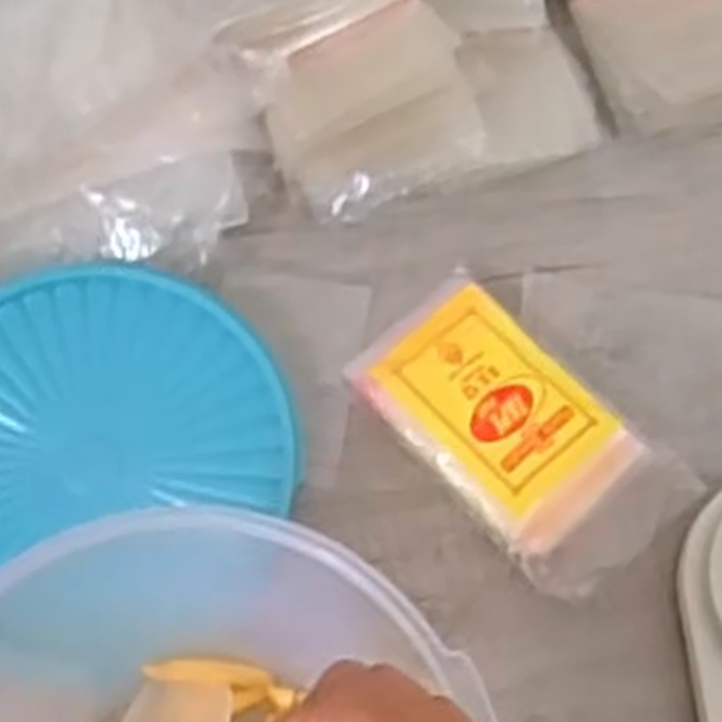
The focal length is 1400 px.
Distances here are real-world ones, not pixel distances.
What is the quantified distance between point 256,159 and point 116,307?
0.371 feet

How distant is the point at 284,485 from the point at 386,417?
2.46 inches

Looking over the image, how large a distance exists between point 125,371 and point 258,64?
185 millimetres

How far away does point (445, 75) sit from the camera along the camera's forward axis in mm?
732

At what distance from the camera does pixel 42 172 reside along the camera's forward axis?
712 mm

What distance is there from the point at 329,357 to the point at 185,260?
93 mm

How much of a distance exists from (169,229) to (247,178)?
0.183 ft

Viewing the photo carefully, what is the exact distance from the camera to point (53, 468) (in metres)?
0.711

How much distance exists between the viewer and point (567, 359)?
0.747 m

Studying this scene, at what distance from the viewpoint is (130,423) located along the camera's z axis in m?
0.717

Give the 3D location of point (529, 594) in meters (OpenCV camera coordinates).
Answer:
(0.080, 0.112, 0.679)

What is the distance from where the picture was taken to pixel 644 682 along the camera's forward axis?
667 millimetres

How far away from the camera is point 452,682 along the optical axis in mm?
506

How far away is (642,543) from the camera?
0.688m

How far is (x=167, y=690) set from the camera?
2.100 feet

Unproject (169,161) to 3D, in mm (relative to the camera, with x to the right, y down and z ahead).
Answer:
(-103, -107, 743)

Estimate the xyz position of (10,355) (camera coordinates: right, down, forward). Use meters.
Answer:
(-0.183, -0.003, 0.725)

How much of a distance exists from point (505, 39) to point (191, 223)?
20.9 centimetres
